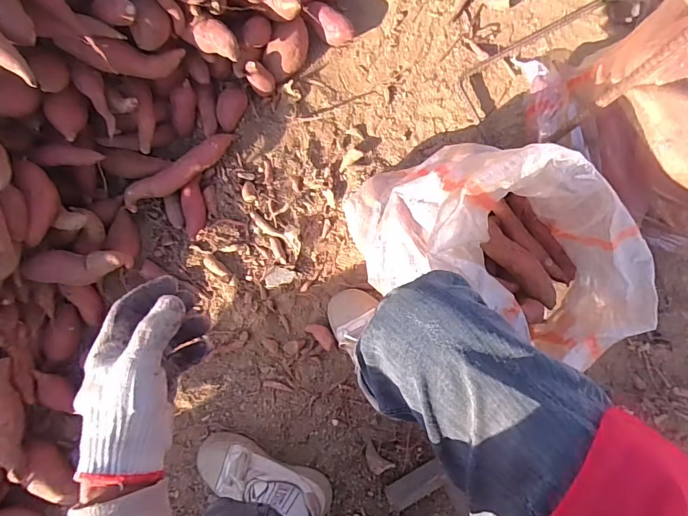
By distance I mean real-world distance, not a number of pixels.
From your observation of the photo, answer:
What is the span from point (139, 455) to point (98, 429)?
0.109 ft

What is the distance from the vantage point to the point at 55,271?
2.331 feet

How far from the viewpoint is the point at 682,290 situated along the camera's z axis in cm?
73.5

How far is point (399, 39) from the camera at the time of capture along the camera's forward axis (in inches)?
32.24

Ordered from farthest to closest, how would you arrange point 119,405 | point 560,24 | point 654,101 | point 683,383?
point 560,24 > point 683,383 > point 654,101 > point 119,405

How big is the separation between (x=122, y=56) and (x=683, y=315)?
1.016m

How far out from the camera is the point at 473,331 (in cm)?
33.0

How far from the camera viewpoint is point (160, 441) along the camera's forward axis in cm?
32.5

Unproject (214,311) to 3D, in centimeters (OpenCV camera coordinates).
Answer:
(-23.3, 9.7, 79.6)

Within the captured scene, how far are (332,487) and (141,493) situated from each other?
50.4 cm

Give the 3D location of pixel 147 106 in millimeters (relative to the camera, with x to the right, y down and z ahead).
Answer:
(-331, -257, 749)

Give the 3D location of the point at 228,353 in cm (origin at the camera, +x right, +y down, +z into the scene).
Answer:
(-20.6, 17.1, 78.6)

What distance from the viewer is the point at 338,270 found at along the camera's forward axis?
795mm

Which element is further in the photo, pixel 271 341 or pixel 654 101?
pixel 271 341

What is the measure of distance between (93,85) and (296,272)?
440 mm

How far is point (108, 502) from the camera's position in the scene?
0.290m

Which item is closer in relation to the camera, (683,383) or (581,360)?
(581,360)

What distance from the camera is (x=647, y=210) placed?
544 millimetres

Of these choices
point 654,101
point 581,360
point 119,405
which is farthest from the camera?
point 581,360

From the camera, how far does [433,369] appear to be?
0.329m

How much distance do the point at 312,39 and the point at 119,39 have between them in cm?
33.0

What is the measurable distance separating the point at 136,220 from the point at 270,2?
1.452 feet

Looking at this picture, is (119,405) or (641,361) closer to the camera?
(119,405)
